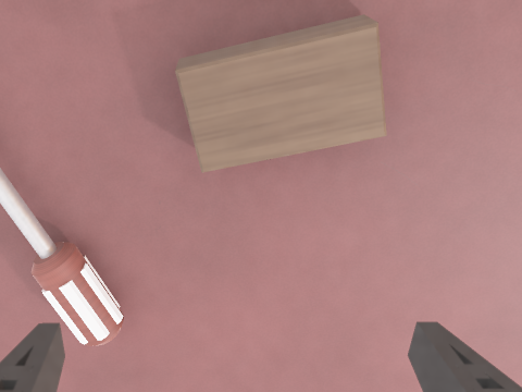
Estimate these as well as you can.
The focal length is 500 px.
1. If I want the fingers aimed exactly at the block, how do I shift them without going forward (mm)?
Right: 17 mm, up: 39 mm.
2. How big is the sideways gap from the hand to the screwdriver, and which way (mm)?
Left: 59 mm.
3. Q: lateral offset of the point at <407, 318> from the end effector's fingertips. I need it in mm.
Right: 75 mm.
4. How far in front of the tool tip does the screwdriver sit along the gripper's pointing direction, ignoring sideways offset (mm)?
About 61 mm.
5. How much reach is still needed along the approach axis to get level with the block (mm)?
About 56 mm.
